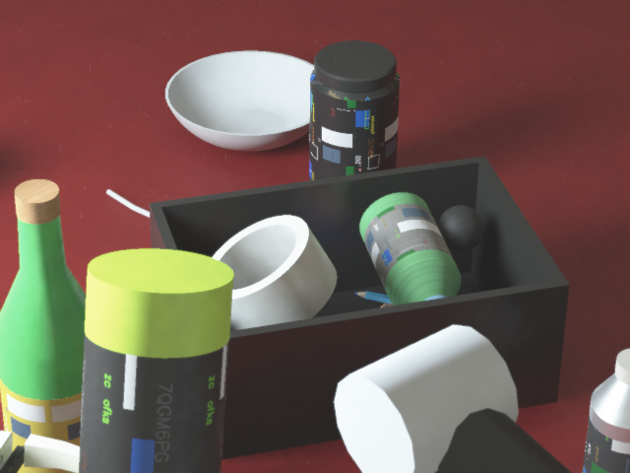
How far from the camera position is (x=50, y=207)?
4.267ft

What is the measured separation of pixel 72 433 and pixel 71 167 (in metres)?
0.559

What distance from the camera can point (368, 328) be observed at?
4.929ft

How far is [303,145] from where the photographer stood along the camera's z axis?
1.933 m

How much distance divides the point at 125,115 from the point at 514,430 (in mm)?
1035

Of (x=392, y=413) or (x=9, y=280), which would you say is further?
(x=9, y=280)

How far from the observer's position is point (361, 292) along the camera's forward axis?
1660mm

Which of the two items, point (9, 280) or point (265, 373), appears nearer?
point (265, 373)

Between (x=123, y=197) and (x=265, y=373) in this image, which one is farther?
(x=123, y=197)

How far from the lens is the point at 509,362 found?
61.48 inches

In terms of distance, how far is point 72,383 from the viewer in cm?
135.8

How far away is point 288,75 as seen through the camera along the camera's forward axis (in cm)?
199.2

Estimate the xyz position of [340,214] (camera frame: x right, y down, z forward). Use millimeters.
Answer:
(22, -19, 1674)

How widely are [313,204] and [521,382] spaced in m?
0.240

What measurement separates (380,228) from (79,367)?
1.184ft

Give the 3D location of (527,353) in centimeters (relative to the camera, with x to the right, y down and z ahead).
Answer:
(17.2, 9.5, 156.1)

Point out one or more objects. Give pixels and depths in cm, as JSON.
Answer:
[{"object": "ball", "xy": [461, 228], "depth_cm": 163.2}]

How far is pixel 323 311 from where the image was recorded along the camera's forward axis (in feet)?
5.566
